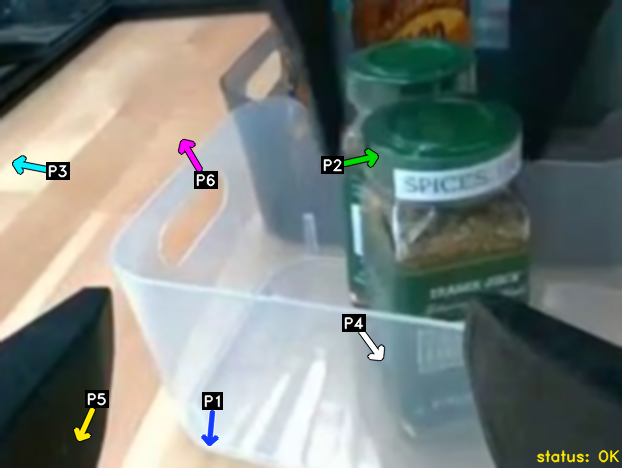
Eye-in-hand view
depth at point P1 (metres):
0.274
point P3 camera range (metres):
0.497
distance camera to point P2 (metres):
0.227
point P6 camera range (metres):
0.496
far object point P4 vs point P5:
point P4
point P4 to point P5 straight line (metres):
0.141
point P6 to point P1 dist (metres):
0.266
